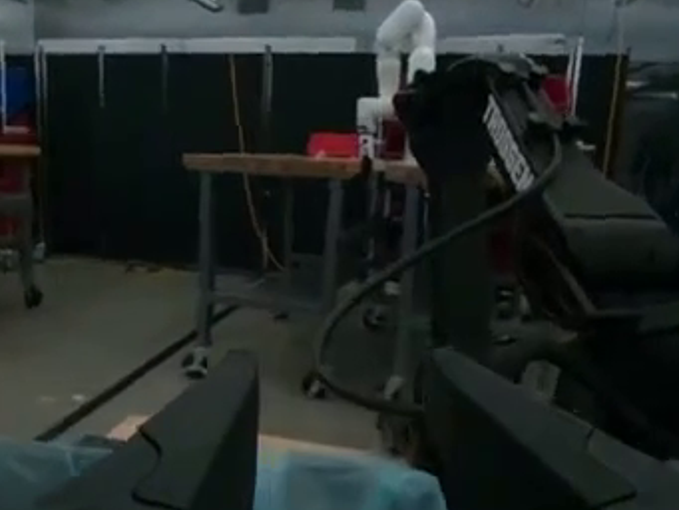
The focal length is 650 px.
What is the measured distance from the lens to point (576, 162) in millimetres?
397

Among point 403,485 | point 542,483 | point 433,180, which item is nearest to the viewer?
point 542,483

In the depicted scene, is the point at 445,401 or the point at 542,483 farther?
the point at 445,401

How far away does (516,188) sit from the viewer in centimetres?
40.0

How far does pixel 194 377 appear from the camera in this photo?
9.927ft

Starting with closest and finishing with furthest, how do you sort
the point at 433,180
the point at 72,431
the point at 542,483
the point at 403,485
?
the point at 542,483, the point at 403,485, the point at 433,180, the point at 72,431

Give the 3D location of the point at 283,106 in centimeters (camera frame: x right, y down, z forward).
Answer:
(-43.5, -112.9, 491.5)

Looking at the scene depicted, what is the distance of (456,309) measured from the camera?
52.2 centimetres

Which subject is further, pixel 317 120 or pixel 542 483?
pixel 317 120

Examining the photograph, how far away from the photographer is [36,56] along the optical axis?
200.91 inches

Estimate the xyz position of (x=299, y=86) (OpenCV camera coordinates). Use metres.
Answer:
(-0.313, -1.274, 4.898)

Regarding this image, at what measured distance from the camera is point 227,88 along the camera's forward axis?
16.240 feet

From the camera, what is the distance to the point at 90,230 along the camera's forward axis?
201.74 inches

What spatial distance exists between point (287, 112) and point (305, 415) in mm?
2878

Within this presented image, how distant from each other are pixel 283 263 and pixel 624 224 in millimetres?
3525

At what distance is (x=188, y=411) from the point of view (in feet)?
0.259

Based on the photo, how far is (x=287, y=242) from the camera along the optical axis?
3802 mm

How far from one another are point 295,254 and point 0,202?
235.6 centimetres

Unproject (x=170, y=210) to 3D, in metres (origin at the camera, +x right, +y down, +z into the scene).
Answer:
(-1.355, -0.356, 5.054)

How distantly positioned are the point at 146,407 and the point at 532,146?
8.396 ft

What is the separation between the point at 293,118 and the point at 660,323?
4.765 m

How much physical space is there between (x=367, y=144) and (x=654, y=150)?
3.513 metres

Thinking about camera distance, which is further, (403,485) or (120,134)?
(120,134)
